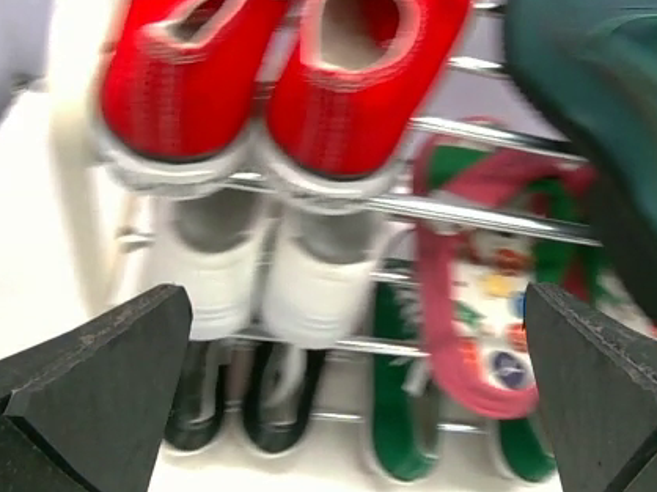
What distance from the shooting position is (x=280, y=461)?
557 millimetres

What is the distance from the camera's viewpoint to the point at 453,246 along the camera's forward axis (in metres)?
0.429

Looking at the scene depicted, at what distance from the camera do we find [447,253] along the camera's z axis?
42.5cm

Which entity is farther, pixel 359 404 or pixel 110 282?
pixel 359 404

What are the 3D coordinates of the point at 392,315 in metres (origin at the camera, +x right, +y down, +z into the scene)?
(0.059, 0.063, 0.559)

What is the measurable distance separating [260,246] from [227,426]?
0.855ft

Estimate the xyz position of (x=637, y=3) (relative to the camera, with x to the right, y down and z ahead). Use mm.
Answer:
(164, -129, 309)

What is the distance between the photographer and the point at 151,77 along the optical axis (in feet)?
0.685

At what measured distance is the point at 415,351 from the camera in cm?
42.8

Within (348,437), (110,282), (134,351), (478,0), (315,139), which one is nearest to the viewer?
(134,351)

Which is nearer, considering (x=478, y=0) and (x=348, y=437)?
(x=478, y=0)

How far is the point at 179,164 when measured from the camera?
238 millimetres

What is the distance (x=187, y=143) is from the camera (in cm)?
23.1

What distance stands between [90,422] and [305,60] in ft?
0.524

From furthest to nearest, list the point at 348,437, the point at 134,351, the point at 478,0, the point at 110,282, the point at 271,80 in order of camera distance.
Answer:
the point at 348,437 > the point at 110,282 > the point at 478,0 > the point at 271,80 > the point at 134,351

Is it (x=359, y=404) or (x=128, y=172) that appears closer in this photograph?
(x=128, y=172)

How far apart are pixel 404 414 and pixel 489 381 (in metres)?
0.144

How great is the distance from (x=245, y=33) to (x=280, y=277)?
0.171 meters

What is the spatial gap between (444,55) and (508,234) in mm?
210

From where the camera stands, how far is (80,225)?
31.7cm

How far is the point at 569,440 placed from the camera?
0.116 m

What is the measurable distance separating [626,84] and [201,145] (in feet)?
0.630

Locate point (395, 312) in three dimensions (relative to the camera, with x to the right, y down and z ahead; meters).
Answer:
(0.061, 0.060, 0.559)
